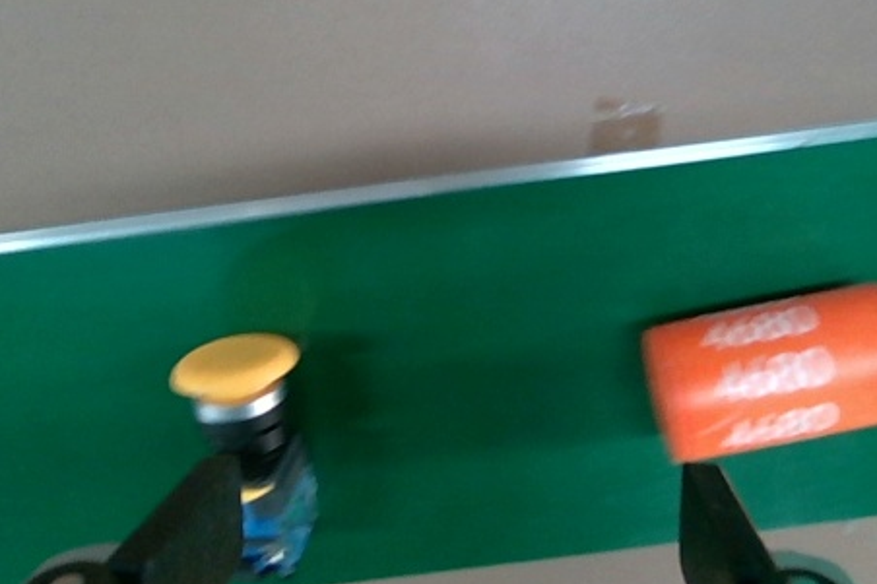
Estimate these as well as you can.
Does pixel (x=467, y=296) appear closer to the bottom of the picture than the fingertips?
no
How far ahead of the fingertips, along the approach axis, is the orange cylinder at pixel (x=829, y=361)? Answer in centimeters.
6.8
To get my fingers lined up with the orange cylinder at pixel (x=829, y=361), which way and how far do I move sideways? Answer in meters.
0.108 to the right
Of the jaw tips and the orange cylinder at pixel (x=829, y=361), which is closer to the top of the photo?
the orange cylinder at pixel (x=829, y=361)
